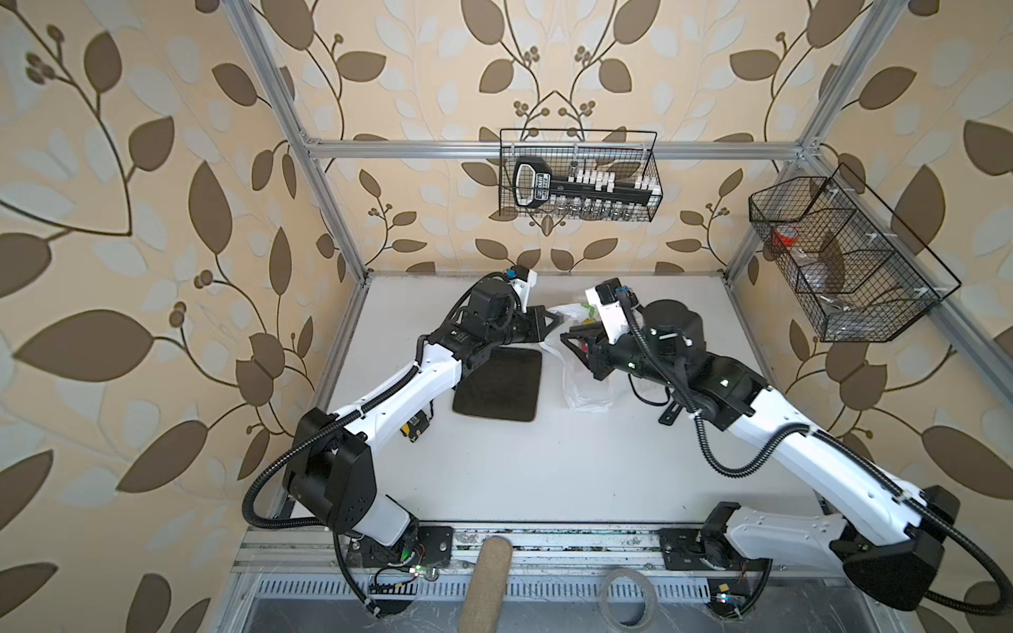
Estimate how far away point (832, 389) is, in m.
0.870
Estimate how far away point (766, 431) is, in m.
0.449
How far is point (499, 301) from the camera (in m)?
0.622
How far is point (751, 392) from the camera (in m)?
0.470
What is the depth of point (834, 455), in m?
0.427
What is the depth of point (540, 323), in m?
0.693
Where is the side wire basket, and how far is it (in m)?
(862, 276), 0.738 m
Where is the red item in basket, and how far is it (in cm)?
(784, 235), 89.5 cm
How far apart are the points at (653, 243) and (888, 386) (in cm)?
63.7
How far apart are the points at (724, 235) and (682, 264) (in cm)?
15.3
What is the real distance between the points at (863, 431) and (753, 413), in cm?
55.2
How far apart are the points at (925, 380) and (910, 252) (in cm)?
22.4
